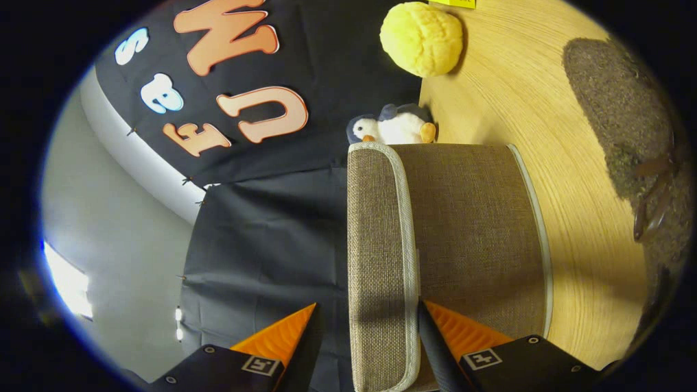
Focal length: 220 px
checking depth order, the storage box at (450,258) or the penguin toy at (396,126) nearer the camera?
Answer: storage box
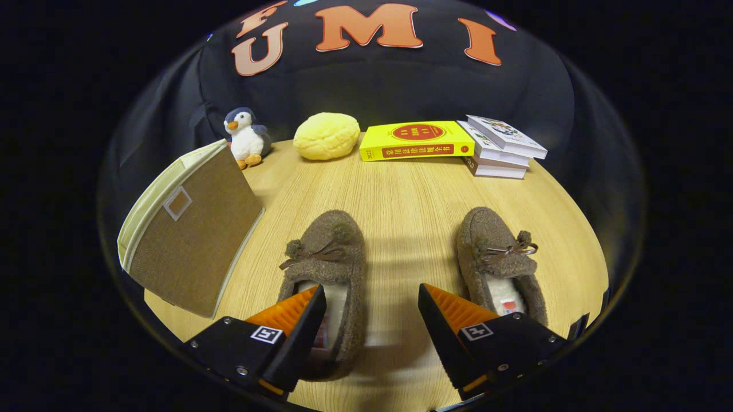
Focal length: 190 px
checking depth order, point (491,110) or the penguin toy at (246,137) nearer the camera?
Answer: penguin toy at (246,137)
